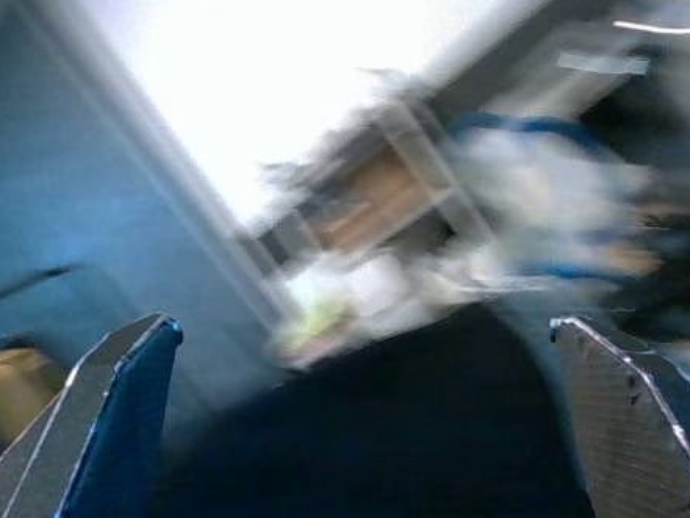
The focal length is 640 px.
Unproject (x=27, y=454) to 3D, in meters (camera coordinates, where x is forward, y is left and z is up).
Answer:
(0.071, 0.036, -0.022)

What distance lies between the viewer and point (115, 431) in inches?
2.97

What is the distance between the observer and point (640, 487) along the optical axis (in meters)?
0.081

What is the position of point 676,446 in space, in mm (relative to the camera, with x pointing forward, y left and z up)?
(73, -38, -22)

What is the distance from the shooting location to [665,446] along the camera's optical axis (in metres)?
0.075

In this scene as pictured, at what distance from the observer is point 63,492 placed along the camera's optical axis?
2.56 inches

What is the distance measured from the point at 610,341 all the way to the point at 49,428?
0.251ft

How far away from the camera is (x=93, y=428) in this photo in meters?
0.072

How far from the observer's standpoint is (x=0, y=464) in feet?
0.238

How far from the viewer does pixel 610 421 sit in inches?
3.55

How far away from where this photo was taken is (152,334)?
0.094 meters

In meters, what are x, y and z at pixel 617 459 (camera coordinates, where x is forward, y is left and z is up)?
(0.088, -0.037, -0.028)

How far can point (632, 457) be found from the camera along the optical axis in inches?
3.27
